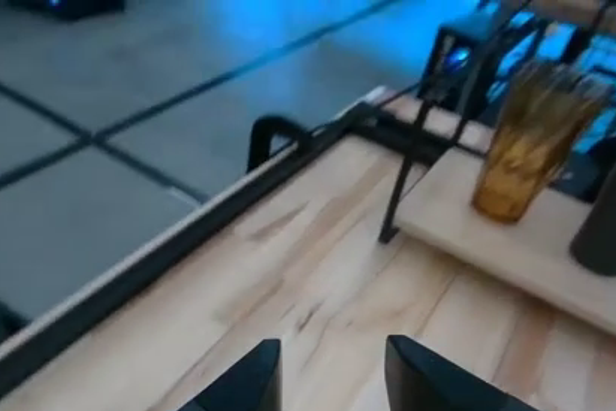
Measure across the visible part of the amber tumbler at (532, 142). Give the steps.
True size ≈ 7.8 cm
Edge pixels: (497, 125), (565, 159)
Size in the image = √((565 - 497)² + (159 - 125)²) = 76 px
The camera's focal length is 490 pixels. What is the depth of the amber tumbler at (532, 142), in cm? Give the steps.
Distance from the camera = focal length × true size / size in the image = 490 × 7.8 / 76 = 50.3 cm
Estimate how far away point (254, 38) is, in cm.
322.5
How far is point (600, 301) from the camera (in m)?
0.486
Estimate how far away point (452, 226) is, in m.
0.545
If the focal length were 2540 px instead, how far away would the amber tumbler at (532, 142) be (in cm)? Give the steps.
Distance from the camera = focal length × true size / size in the image = 2540 × 7.8 / 76 = 260.7 cm
